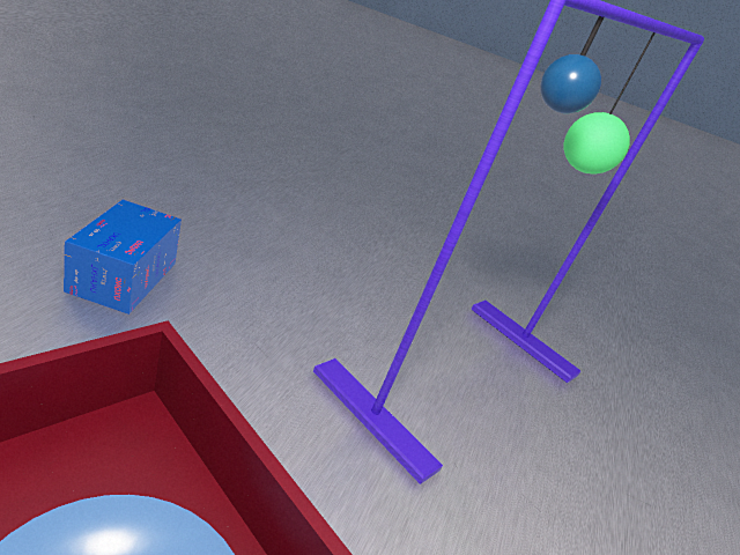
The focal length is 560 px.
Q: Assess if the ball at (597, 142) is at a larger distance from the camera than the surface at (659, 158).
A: No
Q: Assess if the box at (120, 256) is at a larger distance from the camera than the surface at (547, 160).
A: No
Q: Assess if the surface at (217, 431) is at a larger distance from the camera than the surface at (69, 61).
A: No
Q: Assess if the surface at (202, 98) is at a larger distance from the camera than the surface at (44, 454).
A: Yes
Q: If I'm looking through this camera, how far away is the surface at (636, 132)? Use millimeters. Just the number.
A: 2490
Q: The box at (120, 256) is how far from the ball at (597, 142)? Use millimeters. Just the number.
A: 469
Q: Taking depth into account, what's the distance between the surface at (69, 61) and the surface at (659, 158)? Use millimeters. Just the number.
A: 1973
